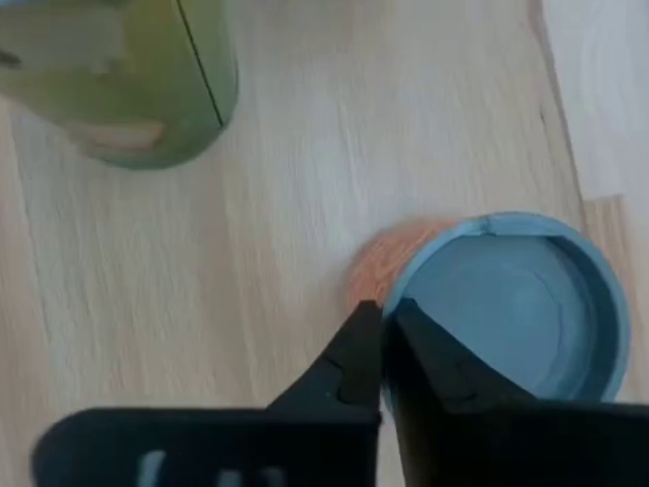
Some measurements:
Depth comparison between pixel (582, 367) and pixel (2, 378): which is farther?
pixel (2, 378)
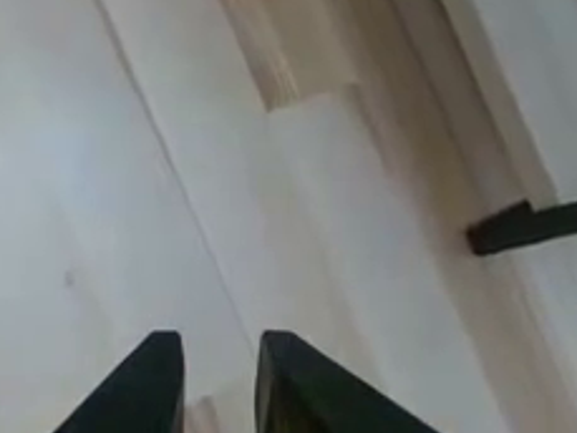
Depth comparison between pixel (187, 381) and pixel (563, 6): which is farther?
pixel (563, 6)
